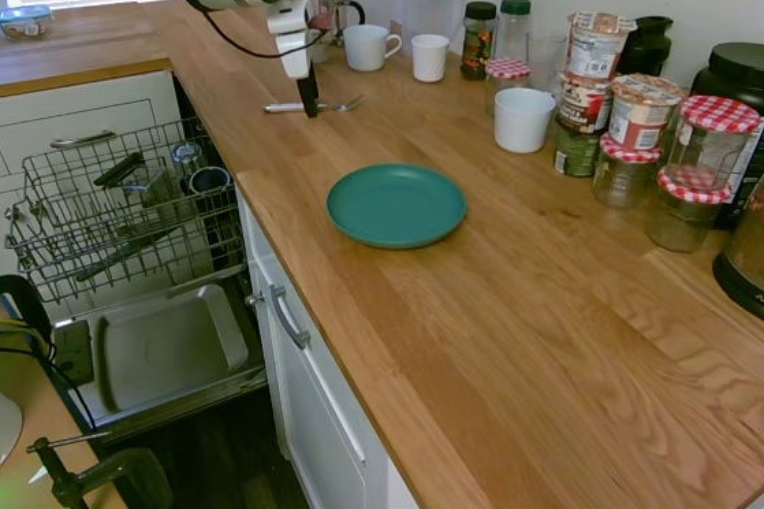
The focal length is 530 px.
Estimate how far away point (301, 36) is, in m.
0.88
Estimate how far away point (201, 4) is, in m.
0.85
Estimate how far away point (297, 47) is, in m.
0.88
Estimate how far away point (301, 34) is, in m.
0.88
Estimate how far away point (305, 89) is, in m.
0.96
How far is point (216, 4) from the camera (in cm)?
84.3
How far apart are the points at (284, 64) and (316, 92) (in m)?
0.18
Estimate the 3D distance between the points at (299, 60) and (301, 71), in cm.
1.9
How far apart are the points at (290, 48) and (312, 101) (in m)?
0.13
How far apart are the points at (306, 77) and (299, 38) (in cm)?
8.3
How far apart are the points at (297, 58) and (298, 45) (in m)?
0.02
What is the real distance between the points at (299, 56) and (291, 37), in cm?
3.4
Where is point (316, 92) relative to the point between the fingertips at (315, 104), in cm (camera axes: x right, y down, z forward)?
-0.1, -2.9, 2.8
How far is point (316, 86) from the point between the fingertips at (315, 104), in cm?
4.5
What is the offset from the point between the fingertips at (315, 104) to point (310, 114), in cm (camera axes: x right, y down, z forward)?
-0.3, 2.4, -4.2
